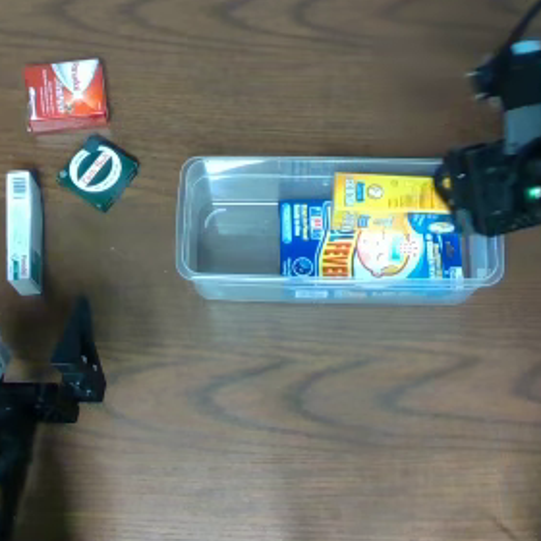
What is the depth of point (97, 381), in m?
0.729
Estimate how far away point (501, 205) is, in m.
0.639
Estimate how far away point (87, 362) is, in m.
0.738
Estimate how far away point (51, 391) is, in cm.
68.2
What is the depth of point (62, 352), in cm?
69.4
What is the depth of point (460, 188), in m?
0.651
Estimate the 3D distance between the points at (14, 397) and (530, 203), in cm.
41.0
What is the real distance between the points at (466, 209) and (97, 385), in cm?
32.5
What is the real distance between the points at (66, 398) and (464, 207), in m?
0.351
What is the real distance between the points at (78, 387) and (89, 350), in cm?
4.2
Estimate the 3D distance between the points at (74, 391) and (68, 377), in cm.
2.0
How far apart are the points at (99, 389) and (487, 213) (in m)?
0.339
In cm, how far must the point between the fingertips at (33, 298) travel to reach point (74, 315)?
5.5
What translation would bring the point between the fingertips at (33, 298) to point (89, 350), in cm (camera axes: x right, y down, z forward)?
5.1, 4.3, -1.9
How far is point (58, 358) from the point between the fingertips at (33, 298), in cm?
8.8
